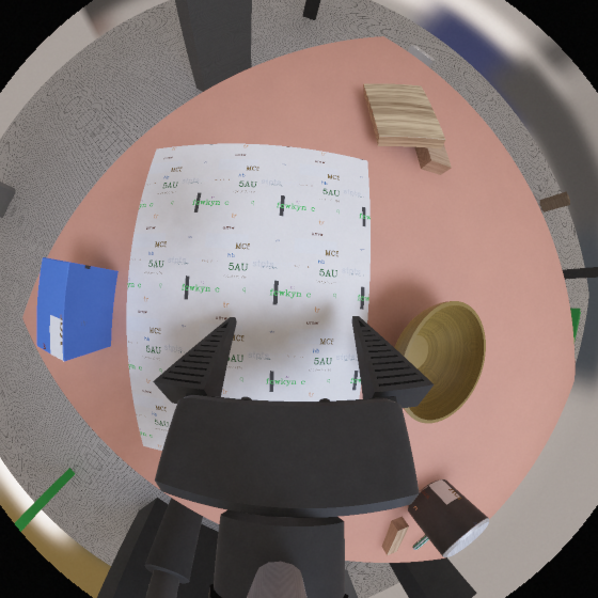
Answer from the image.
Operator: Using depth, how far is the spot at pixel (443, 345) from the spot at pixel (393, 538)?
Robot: about 31.6 centimeters
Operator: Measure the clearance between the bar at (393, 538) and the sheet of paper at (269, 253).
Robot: about 19.0 centimeters
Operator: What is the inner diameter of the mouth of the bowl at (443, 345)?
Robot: about 9.4 centimeters
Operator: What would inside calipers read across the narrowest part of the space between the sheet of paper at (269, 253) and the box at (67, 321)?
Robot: about 1.2 centimeters
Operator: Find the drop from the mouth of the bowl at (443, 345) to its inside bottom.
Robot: about 4.9 centimeters
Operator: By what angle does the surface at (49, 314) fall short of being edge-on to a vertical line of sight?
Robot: about 90°
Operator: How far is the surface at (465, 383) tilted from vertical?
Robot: about 13°
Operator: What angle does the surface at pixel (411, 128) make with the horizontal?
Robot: about 22°
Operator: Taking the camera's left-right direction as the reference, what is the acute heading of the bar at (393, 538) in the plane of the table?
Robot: about 86°
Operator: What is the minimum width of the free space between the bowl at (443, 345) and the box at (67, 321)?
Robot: about 23.1 centimeters
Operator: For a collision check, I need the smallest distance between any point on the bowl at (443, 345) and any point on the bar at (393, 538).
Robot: about 23.0 centimeters
